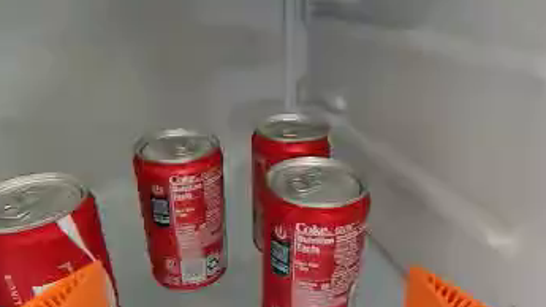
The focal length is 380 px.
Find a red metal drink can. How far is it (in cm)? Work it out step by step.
Location: (317, 200)
Opposite edges: (265, 252), (361, 255)
Size in the image = √((361 − 265)² + (255 − 252)²) = 96 px
Physical size ≈ 5.1 cm
Depth = focal length × physical size ÷ size in the image = 380 × 5.1 ÷ 96 = 20.2 cm
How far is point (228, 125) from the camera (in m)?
0.408
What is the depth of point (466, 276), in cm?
22.6
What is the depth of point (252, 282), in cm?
27.6
